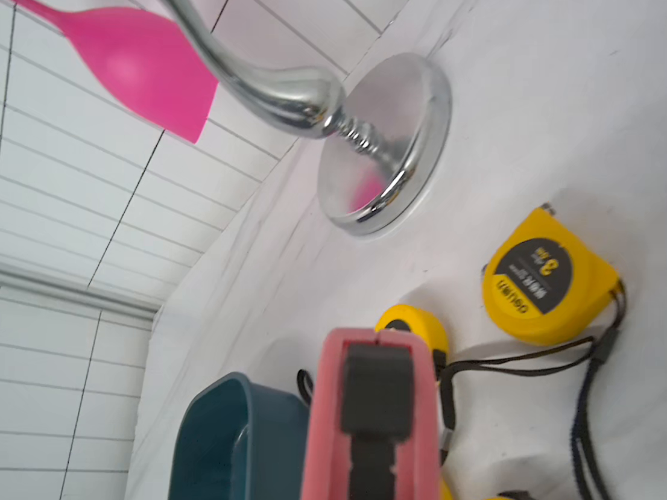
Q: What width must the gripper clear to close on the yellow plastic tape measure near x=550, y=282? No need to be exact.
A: 6 centimetres
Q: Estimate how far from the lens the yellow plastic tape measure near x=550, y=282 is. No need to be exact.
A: 19 centimetres
